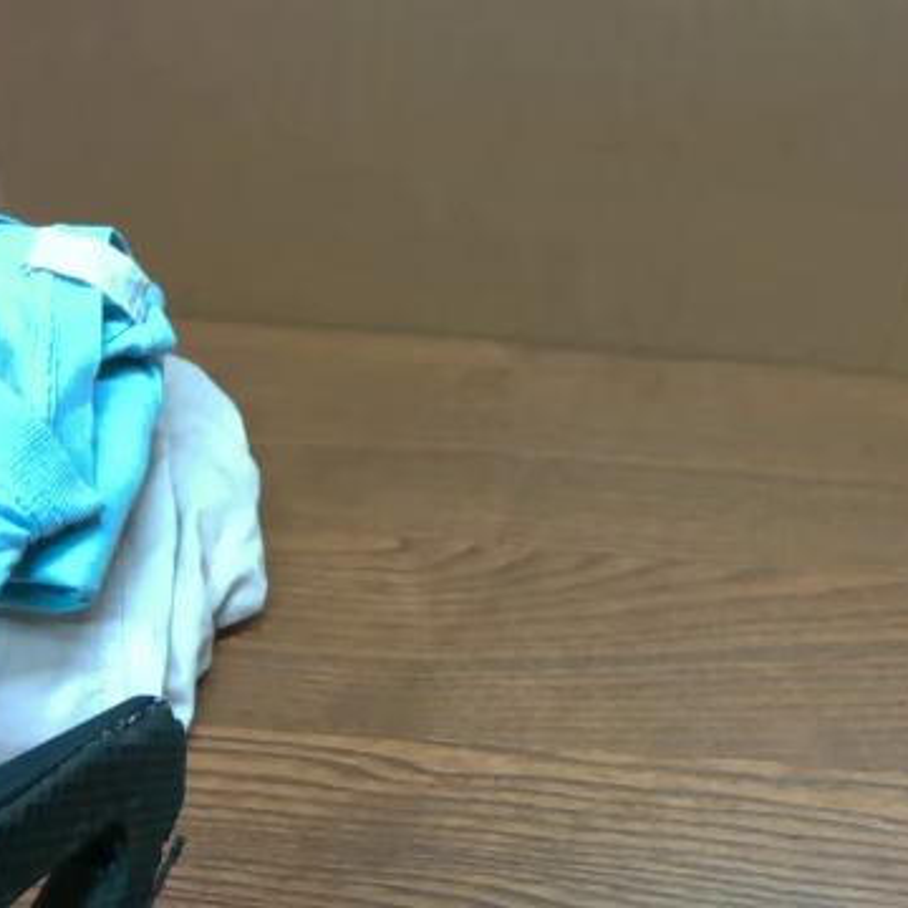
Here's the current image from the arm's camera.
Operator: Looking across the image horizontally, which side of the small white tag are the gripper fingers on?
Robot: right
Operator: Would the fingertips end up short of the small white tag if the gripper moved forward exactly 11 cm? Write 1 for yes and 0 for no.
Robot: 1
